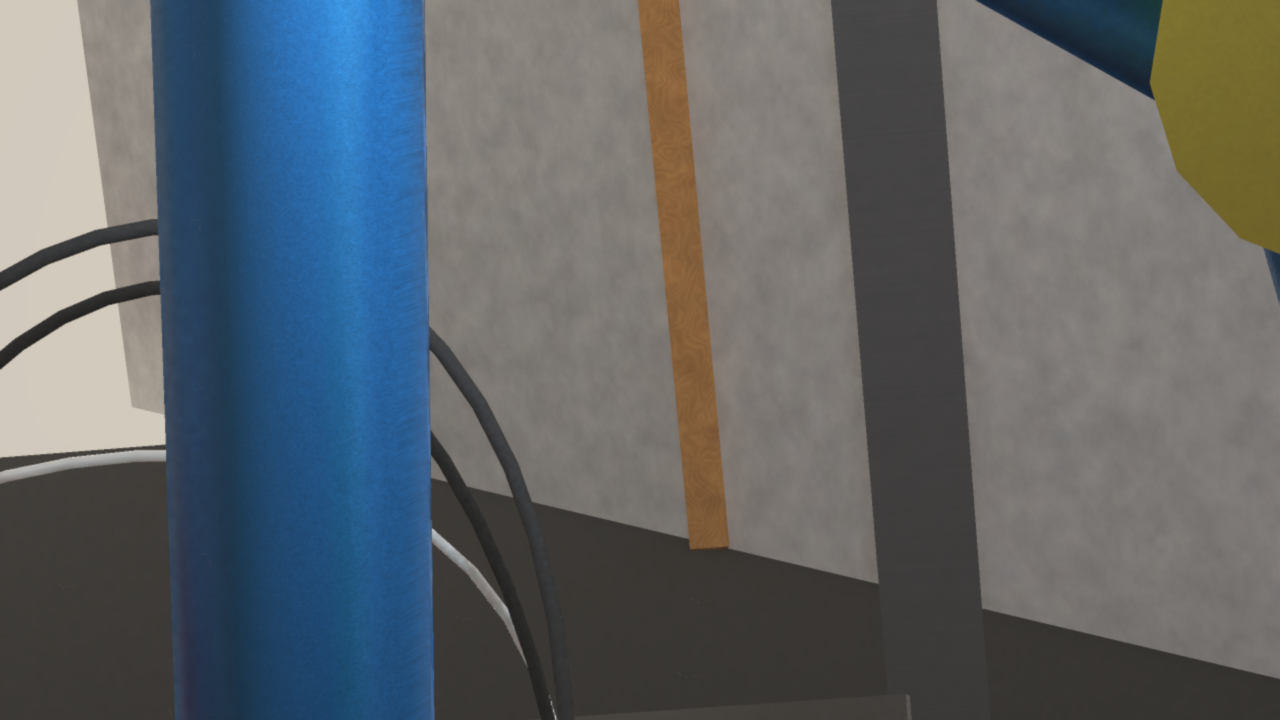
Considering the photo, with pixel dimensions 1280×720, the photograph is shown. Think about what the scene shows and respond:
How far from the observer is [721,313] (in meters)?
4.331

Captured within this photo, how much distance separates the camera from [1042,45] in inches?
144.73

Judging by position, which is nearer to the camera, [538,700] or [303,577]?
[303,577]

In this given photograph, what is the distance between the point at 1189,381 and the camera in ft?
11.765

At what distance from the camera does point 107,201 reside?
5.934m

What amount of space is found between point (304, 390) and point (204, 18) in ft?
0.369

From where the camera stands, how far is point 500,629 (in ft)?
13.497

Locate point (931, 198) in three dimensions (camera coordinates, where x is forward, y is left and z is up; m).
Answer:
(2.944, -0.308, 0.171)

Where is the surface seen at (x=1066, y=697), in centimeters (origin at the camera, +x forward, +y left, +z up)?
(357.1, -54.6, -43.2)

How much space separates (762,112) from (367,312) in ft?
11.021

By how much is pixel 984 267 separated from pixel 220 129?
309.5 centimetres

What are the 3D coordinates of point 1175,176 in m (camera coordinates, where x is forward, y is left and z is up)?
(3.537, -0.679, 0.233)

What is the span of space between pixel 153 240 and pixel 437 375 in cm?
104.9

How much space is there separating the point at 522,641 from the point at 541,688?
2.5cm

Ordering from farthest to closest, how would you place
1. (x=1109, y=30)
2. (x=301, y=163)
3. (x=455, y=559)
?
(x=455, y=559)
(x=301, y=163)
(x=1109, y=30)

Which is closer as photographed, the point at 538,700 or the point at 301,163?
the point at 301,163

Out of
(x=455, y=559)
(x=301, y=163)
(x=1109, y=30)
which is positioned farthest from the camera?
(x=455, y=559)

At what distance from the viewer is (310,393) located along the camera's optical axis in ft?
2.708

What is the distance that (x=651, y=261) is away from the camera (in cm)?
444.9

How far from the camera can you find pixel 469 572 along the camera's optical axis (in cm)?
118.4

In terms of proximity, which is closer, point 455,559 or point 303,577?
point 303,577

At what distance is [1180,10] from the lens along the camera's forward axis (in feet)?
2.340

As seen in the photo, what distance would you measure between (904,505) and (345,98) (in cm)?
224.6
